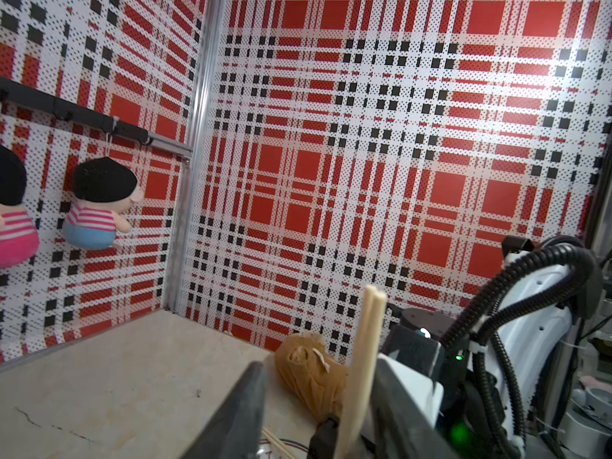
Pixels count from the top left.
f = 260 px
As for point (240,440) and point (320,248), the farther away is point (320,248).
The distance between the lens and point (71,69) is 0.50 m.
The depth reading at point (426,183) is 0.62 m.
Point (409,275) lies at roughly 0.64 m from the camera.
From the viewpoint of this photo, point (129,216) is 0.68 m away.
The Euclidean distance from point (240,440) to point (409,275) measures 0.64 m.
